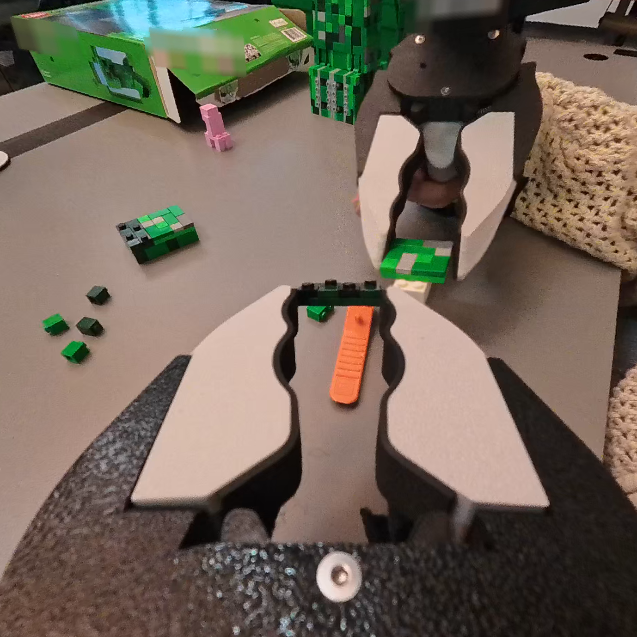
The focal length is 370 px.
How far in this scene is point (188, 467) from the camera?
0.068 m

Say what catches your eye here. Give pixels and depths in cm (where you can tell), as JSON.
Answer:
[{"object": "panel", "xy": [417, 260], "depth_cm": 18.5}, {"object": "orange brick separator", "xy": [352, 353], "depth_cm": 21.3}, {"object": "white brick", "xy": [413, 290]}, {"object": "grey table", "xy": [36, 426], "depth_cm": 20.0}, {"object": "set box", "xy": [151, 47]}, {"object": "green-black sub-build", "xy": [158, 231], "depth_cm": 28.1}]

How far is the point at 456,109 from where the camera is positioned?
0.682ft

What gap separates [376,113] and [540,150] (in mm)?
137

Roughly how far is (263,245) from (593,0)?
398.4 centimetres

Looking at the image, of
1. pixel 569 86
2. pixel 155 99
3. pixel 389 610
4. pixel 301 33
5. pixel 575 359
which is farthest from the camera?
pixel 301 33

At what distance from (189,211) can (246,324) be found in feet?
0.837

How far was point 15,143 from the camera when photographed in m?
0.428

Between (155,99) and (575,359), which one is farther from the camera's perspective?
(155,99)

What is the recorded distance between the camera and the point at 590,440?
177mm

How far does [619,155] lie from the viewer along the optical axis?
24.6 cm

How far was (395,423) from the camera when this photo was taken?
7.6 cm

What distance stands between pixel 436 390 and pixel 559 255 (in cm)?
24.8

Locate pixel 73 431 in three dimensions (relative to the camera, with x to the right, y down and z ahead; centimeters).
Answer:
(-12.5, 5.8, 19.6)

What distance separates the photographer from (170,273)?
274 millimetres

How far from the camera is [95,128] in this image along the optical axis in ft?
1.472

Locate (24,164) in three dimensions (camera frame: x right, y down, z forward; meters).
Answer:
(-0.298, -0.157, 0.394)

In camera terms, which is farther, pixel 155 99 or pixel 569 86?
pixel 155 99
